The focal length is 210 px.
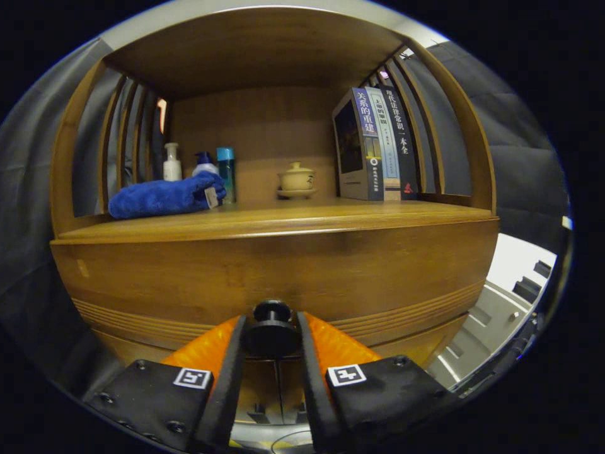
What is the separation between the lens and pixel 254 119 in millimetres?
477

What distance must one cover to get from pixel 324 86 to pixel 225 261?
0.63 metres

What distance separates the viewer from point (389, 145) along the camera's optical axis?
32.8 centimetres

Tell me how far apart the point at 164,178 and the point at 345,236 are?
0.48 meters

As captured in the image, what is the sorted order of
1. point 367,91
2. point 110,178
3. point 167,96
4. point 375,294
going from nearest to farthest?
point 375,294 < point 110,178 < point 367,91 < point 167,96

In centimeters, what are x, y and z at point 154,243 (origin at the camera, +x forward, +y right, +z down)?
(13.1, -11.4, 1.4)

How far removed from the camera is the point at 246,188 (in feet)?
1.68

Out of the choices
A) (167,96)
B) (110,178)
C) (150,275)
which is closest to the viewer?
(150,275)

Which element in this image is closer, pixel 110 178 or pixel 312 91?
pixel 110 178

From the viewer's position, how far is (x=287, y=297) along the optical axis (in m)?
0.15

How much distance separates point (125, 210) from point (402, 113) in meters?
0.54

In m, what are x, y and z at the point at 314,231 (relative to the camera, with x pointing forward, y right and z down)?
(0.155, 0.009, 0.004)

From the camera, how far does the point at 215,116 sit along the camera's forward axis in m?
0.46

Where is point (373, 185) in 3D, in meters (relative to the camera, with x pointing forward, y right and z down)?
(0.341, 0.125, -0.082)

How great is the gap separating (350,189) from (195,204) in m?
0.31

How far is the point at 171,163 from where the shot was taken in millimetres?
416

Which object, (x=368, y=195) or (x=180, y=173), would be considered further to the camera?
(x=180, y=173)

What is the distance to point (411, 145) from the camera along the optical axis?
1.095ft

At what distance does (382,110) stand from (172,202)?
406 millimetres

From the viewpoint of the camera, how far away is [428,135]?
0.28 m

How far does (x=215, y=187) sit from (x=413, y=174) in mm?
383

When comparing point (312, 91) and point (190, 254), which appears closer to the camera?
point (190, 254)

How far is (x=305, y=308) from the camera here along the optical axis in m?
0.16
